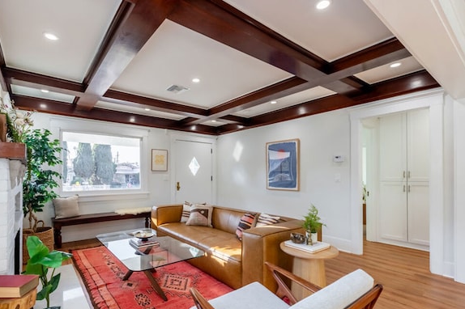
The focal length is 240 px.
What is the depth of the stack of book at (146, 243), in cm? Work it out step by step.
Edges: (129, 243), (159, 243)
Real span ≈ 35.9 cm
Apparent span = 159 − 129 = 30 px
Depth = focal length × real span / apparent span = 240 × 35.9 / 30 = 287.2 cm
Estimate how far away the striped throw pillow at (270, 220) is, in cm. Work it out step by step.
Edges: (255, 223), (281, 220)
Real span ≈ 29.9 cm
Apparent span = √((281 − 255)² + (223 − 220)²) = 26 px
Depth = focal length × real span / apparent span = 240 × 29.9 / 26 = 276.0 cm
